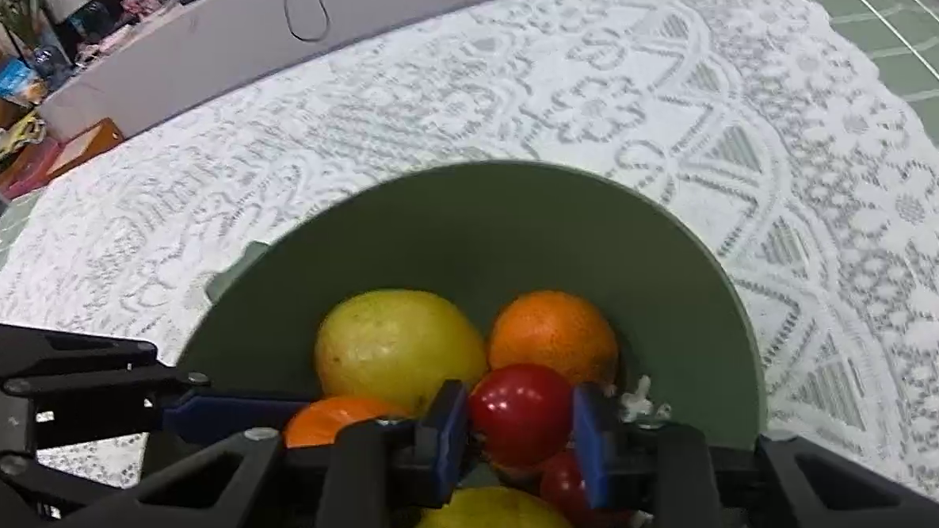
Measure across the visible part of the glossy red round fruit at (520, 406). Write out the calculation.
True span: about 2.7 cm
Edge pixels: (520, 365), (520, 468)
Span in the image = 468 - 365 = 103 px
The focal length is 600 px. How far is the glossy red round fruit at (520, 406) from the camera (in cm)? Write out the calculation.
Distance from the camera = focal length * true span / span in the image = 600 * 2.7 / 103 = 15.7 cm
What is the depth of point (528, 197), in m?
0.21
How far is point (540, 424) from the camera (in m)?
0.14
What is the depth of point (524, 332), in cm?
20.5
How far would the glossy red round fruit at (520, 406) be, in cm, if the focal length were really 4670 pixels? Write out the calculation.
Distance from the camera = focal length * true span / span in the image = 4670 * 2.7 / 103 = 122.4 cm
